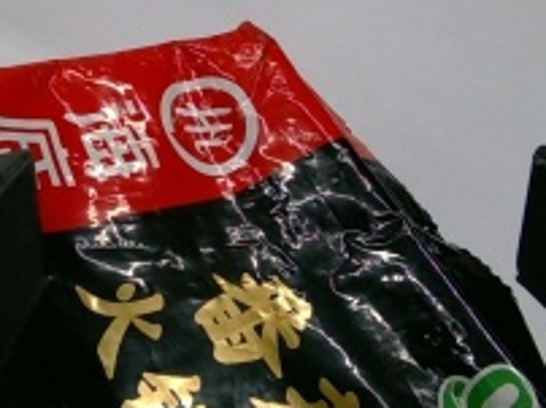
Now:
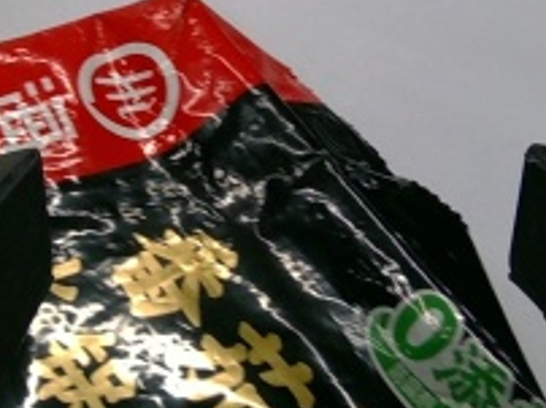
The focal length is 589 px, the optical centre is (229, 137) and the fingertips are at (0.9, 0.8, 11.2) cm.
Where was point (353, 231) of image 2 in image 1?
[430, 298]
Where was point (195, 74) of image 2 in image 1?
[276, 119]
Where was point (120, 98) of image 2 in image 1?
[196, 131]
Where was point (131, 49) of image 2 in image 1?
[210, 83]
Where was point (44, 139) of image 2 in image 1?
[127, 165]
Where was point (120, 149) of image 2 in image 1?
[197, 185]
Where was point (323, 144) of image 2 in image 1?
[397, 206]
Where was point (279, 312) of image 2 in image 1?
[357, 370]
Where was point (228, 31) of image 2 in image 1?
[301, 79]
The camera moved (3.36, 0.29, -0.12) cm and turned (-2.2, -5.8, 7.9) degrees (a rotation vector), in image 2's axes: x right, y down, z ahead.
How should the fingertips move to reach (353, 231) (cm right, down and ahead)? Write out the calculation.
In image 1: (430, 298)
Lens distortion: small
Without the rotation = (430, 298) rotated by (2.2, 5.8, -7.9) degrees = (517, 246)
Parallax in x = 517 - 353 = 164 px
Pixels from centre = 517 - 229 = 288 px
Depth = (focal length · move right - pixels from centre · move ahead) / parallax = (589 · 3.36 - 288 · (-0.12)) / 164 = (1979.04 - (-34.56)) / 164 = 2013.6 / 164 = 12.3 cm
Right of the camera = (x - centre x) · depth / focal length = (353 - 229) · 12.3 / 589 = 2.6 cm
Down from the camera = (y - centre y) · depth / focal length = (231 - 137) · 12.3 / 589 = 2.0 cm
Offset = (right, down, depth) - fingertips = (2.6, 2.0, 12.3) - (0.9, 0.8, 11.2) = (1.7, 1.2, 1.1) cm
Between the fingers? maybe
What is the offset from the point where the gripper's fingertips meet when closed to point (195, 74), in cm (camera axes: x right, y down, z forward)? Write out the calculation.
In image 1: (276, 119)
Lens distortion: small
Without the rotation = (276, 119) rotated by (2.2, 5.8, -7.9) degrees = (332, 85)
Parallax in x = 332 - 195 = 137 px
Pixels from centre = 332 - 229 = 103 px
Depth = (focal length · move right - pixels from centre · move ahead) / parallax = (589 · 3.36 - 103 · (-0.12)) / 137 = (1979.04 - (-12.36)) / 137 = 1991.4 / 137 = 14.5 cm
Right of the camera = (x - centre x) · depth / focal length = (195 - 229) · 14.5 / 589 = -0.8 cm
Down from the camera = (y - centre y) · depth / focal length = (74 - 137) · 14.5 / 589 = -1.6 cm
Offset = (right, down, depth) - fingertips = (-0.8, -1.6, 14.5) - (0.9, 0.8, 11.2) = (-1.7, -2.4, 3.3) cm
Between the fingers? no
